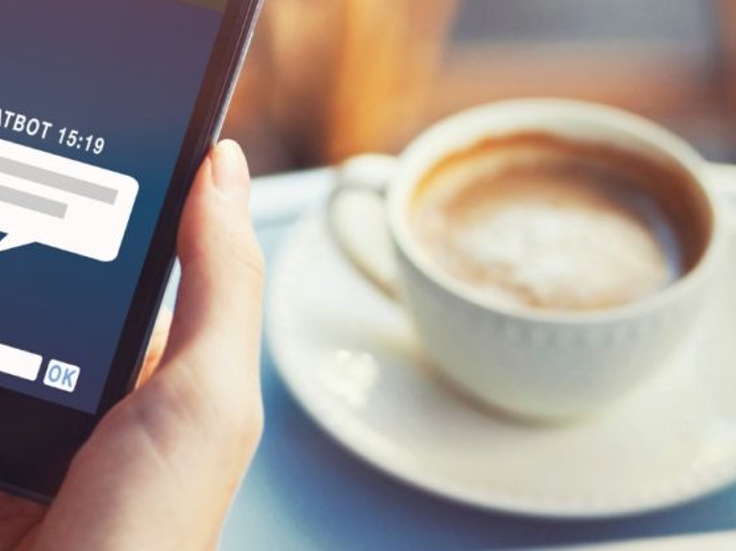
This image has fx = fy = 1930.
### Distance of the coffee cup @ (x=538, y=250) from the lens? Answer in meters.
0.52 m

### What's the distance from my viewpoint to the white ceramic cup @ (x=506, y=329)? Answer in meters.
0.48 m

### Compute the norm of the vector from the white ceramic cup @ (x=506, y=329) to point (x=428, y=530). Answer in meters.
0.06 m

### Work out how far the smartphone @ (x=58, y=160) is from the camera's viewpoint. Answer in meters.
0.47 m

